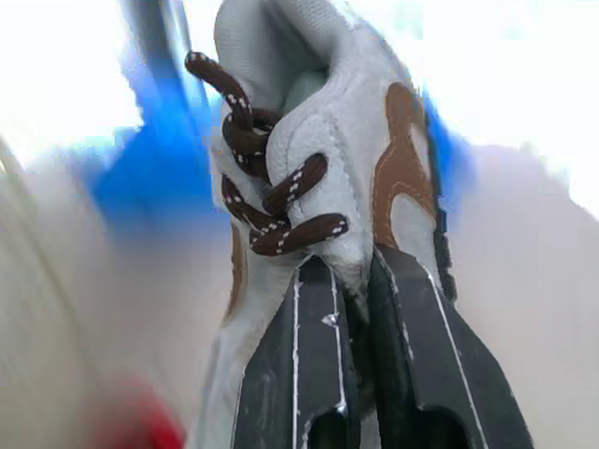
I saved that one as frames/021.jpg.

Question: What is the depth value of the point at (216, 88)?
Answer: It's about 9.7 cm away.

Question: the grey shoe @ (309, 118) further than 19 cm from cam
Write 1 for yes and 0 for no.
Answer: 0

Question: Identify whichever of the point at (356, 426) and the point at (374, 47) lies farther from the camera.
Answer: The point at (374, 47) is deeper.

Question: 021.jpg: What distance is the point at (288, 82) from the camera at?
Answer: About 11.9 cm from the camera.

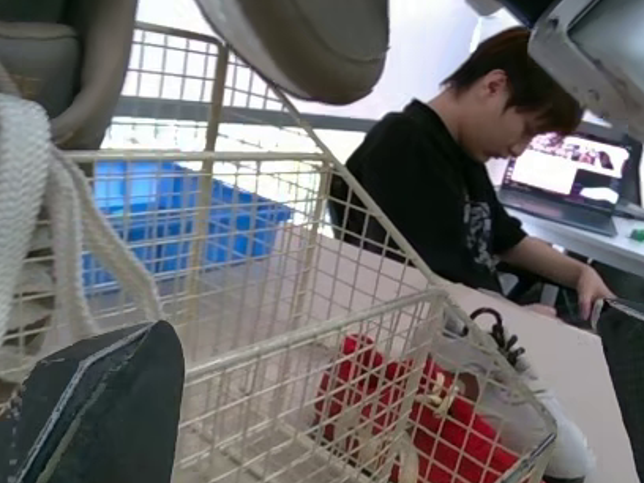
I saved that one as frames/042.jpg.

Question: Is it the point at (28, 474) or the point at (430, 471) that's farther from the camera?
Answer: The point at (430, 471).

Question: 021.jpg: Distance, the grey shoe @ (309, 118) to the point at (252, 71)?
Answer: About 2.9 cm.

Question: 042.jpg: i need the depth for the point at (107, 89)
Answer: 20.4 cm or so.

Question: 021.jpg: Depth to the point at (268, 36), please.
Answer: That's 11.2 cm.

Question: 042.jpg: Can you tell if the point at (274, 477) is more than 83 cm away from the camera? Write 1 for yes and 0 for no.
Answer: 0

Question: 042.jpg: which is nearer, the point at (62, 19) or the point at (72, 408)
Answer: The point at (72, 408), by the look of it.

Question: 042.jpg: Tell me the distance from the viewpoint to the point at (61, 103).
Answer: Depth: 19.7 cm.

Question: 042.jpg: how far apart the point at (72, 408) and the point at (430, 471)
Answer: About 30.9 cm.

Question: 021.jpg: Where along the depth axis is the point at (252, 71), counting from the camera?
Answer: Close to 11.1 cm.

